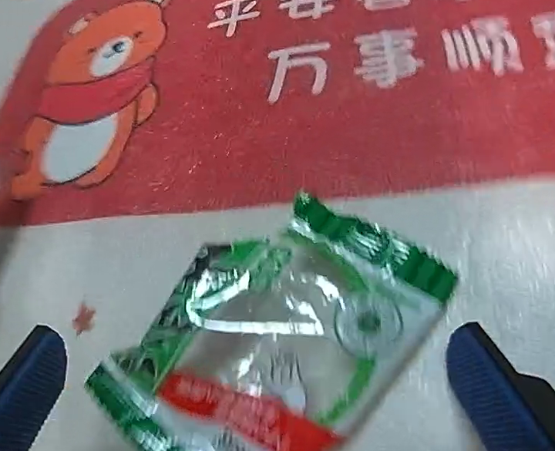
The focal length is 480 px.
How big is the depth gap between pixel (169, 173) and pixel (535, 136)?
[A] 0.7 cm
[B] 4.2 cm
[C] 1.3 cm
[D] 2.4 cm

[B]

what's the real distance pixel (535, 136) to pixel (169, 173)
[A] 13.2 cm
[B] 8.3 cm

[A]

camera to pixel (528, 315) distance pls
[A] 7.3 cm
[B] 11.5 cm

[B]

